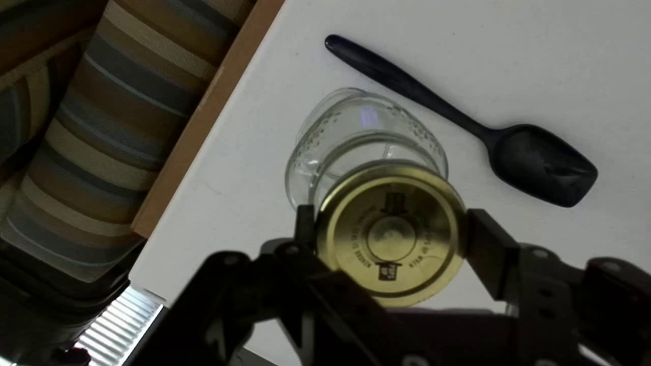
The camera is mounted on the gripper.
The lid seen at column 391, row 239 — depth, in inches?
6 inches
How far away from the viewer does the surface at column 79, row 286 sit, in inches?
24 inches
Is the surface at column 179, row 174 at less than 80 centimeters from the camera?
yes
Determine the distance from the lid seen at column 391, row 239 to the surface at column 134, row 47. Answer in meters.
0.31 meters
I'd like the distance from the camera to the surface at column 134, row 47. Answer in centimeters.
34 centimeters
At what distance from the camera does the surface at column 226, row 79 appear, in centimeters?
35 centimeters
